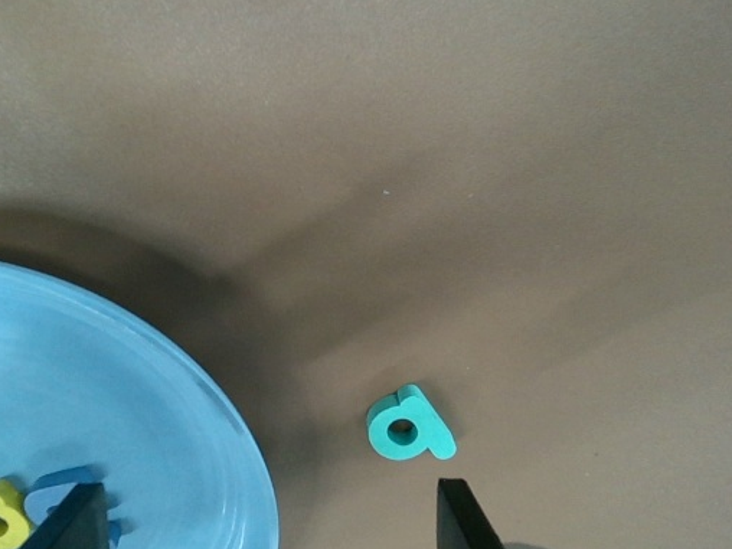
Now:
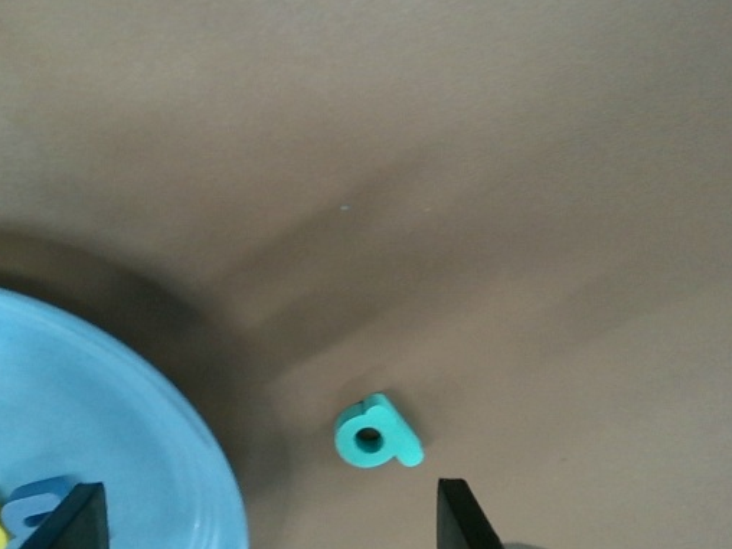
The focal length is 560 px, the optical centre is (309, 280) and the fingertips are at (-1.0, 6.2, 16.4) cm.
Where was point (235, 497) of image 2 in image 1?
[265, 488]
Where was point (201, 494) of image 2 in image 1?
[228, 485]
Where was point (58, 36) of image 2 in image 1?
[98, 8]
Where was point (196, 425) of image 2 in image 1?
[226, 413]
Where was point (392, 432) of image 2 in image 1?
[426, 425]
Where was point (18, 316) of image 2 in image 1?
[46, 298]
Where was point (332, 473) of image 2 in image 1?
[364, 464]
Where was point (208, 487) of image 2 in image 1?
[236, 478]
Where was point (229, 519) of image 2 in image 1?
[258, 511]
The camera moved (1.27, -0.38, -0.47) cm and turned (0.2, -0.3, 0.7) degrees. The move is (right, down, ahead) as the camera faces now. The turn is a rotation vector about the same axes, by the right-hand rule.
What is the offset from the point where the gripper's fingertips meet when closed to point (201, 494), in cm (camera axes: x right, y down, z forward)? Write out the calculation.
Same point in image 1: (228, 485)
Lens distortion: small
With the camera's turn undone = (228, 485) rotated by (-0.2, 0.3, -0.7) degrees = (233, 488)
Parallax in x = 233 - 201 = 32 px
Pixels from centre = 233 - 309 = -76 px
Depth = (focal length * move right - pixels from centre * move ahead) / parallax = (560 * 1.27 - (-76) * (-0.47)) / 32 = (711.2 - 35.72) / 32 = 675.48 / 32 = 21.1 cm
Right of the camera = (x - centre x) * depth / focal length = (201 - 309) * 21.1 / 560 = -4.1 cm
Down from the camera = (y - centre y) * depth / focal length = (494 - 280) * 21.1 / 560 = 8.1 cm
From the fingertips = (right, down, depth) - fingertips = (-4.1, 8.1, 21.1) - (-1.0, 6.2, 16.4) = (-3.1, 1.9, 4.7) cm
Would closing now pinch that exact spot? no
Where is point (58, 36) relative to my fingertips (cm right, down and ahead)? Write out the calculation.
Same point in image 1: (98, 8)
Lens distortion: small
With the camera's turn undone = (98, 8) rotated by (-0.2, 0.3, -0.7) degrees = (98, 14)
Parallax in x = 98 - 58 = 40 px
Pixels from centre = 98 - 309 = -211 px
Depth = (focal length * move right - pixels from centre * move ahead) / parallax = (560 * 1.27 - (-211) * (-0.47)) / 40 = (711.2 - 99.17) / 40 = 612.03 / 40 = 15.3 cm
Right of the camera = (x - centre x) * depth / focal length = (58 - 309) * 15.3 / 560 = -6.9 cm
Down from the camera = (y - centre y) * depth / focal length = (36 - 280) * 15.3 / 560 = -6.7 cm
From the fingertips = (right, down, depth) - fingertips = (-6.9, -6.7, 15.3) - (-1.0, 6.2, 16.4) = (-5.9, -12.9, -1.1) cm
Would closing now pinch that exact spot? no
